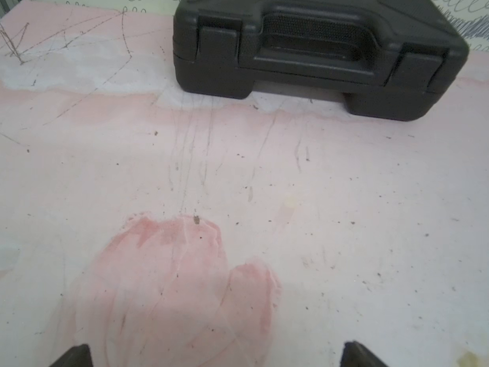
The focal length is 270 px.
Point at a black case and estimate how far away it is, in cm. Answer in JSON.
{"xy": [357, 36], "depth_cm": 22.6}
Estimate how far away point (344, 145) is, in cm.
22.7
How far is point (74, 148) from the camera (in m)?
0.208
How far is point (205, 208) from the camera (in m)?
0.184
